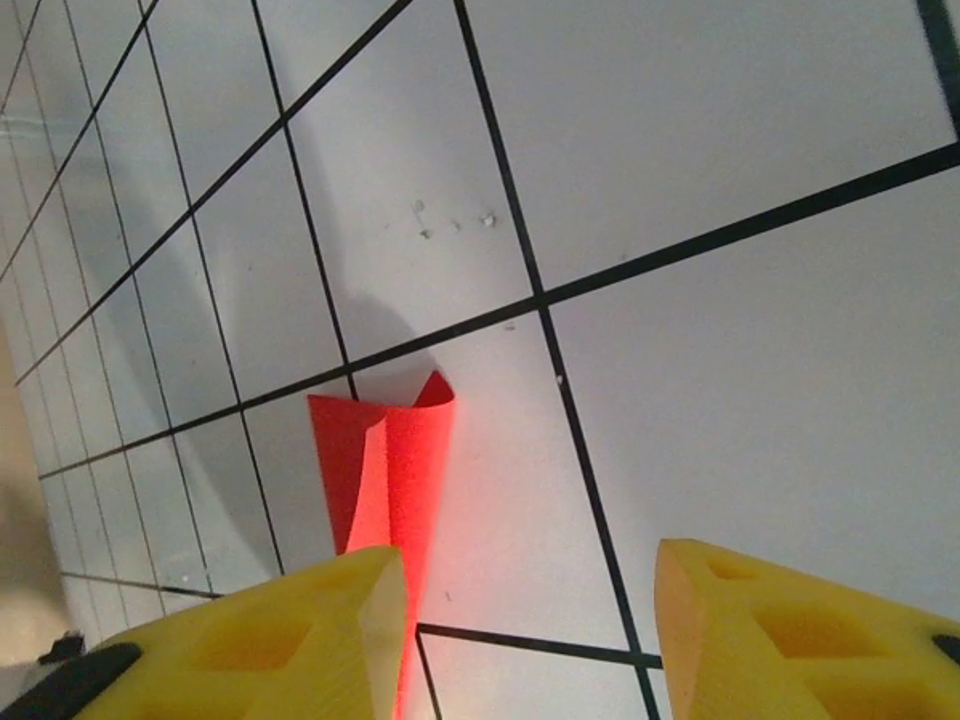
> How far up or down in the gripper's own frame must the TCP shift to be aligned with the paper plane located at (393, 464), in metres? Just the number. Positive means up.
-0.060
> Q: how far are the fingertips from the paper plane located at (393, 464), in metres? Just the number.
0.128
